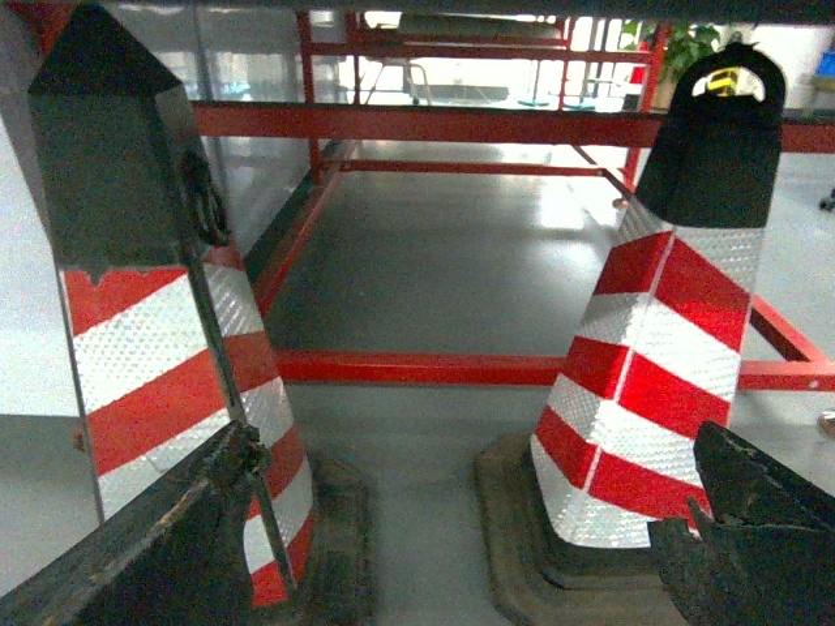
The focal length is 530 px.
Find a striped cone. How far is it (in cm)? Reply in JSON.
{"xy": [654, 359], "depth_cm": 56.4}
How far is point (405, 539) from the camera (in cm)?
79.9
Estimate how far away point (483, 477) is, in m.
0.87
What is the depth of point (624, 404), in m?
0.59
